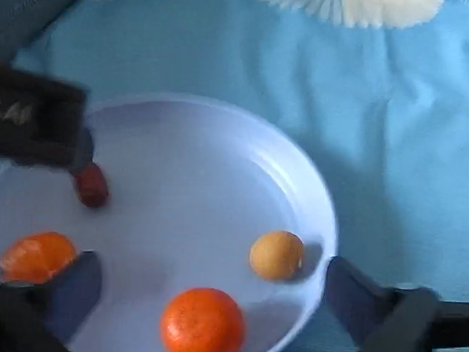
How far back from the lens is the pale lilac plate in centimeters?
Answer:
29.4 cm
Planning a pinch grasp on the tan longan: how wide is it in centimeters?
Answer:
3.0 cm
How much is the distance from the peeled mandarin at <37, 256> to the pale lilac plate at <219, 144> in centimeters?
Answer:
13.6 cm
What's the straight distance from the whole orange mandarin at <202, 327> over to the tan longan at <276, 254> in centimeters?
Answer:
5.6 cm
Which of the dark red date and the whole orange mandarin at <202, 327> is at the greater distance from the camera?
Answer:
The dark red date
